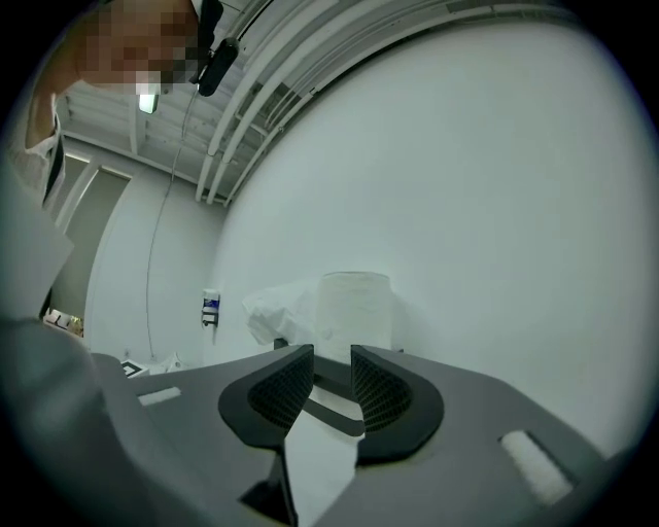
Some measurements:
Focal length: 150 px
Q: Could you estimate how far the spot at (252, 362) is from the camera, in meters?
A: 0.07m
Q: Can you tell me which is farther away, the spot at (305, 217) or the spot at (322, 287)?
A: the spot at (305, 217)
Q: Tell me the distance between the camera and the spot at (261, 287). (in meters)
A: 0.49m
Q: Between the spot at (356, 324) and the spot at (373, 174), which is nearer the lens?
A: the spot at (356, 324)
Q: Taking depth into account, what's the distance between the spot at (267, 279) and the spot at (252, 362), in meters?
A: 0.43m
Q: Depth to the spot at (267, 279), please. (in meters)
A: 0.47m
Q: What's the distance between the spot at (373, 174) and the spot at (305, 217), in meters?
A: 0.21m
